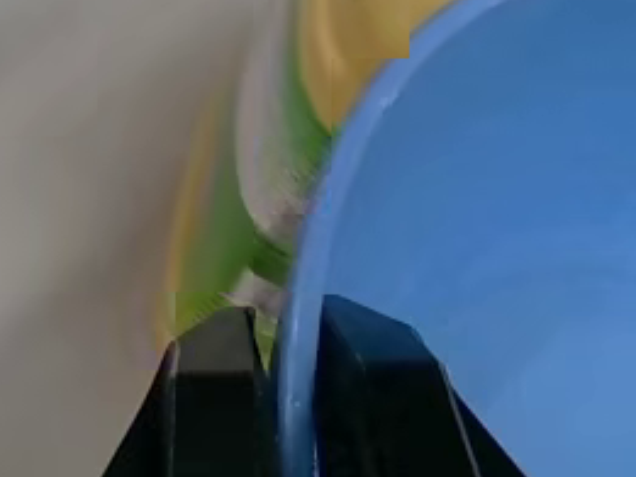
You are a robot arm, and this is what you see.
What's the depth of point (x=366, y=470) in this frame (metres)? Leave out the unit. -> 0.070
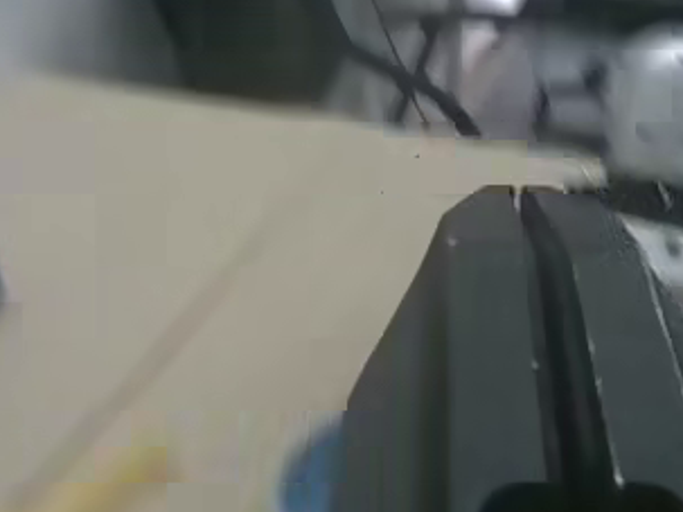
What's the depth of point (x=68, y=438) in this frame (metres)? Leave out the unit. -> 0.480
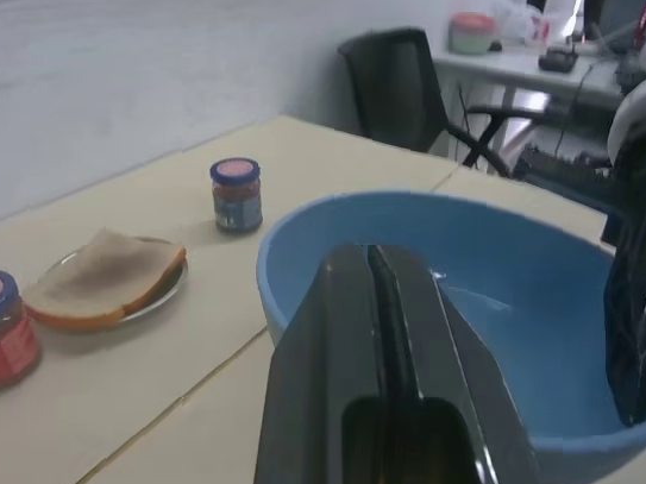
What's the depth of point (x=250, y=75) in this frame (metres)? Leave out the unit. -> 0.802
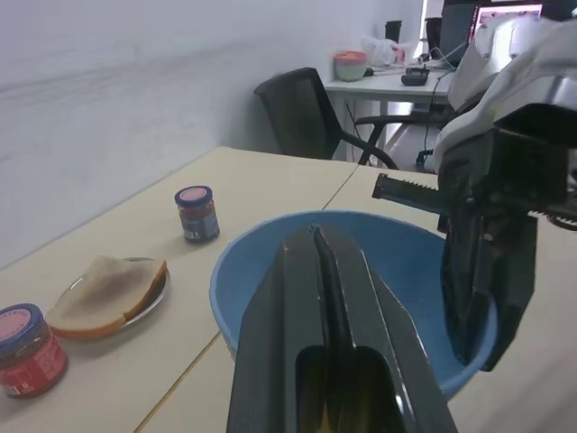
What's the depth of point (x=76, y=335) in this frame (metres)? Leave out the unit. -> 0.376
